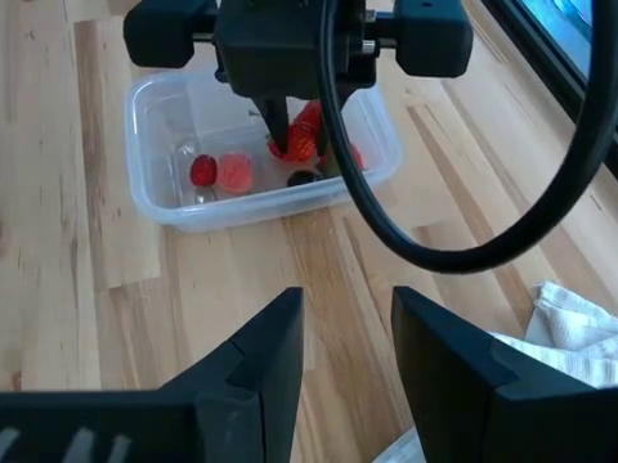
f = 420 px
**Please tell me the depth of the spot at pixel (500, 133) as seen from the camera. (Unit: cm)**
It's about 36.2 cm away.

**How far into the scene is the spot at pixel (202, 100), counting from the camera in cm?**
Its depth is about 32.0 cm.

**Is the spot at pixel (290, 54) farther from the camera than the spot at pixel (143, 237)?**
No.

**Estimate, in the real 3D scene, the distance from the spot at pixel (171, 63) to the spot at pixel (143, 237). (Unit: cm)**
That's roughly 12.0 cm.

**How far from the spot at pixel (357, 362) is the spot at pixel (290, 54) in cm?**
Around 18.2 cm, point to point.

**Say which is nearer to the lens: the spot at pixel (35, 64) or the spot at pixel (171, 63).**
The spot at pixel (171, 63) is closest.

**Can you tell how far the spot at pixel (357, 362) is from the camera in cm?**
Close to 26.2 cm.

**what's the real distance the spot at pixel (202, 100) to the spot at pixel (500, 133)
(Unit: cm)**
Looks like 25.1 cm.

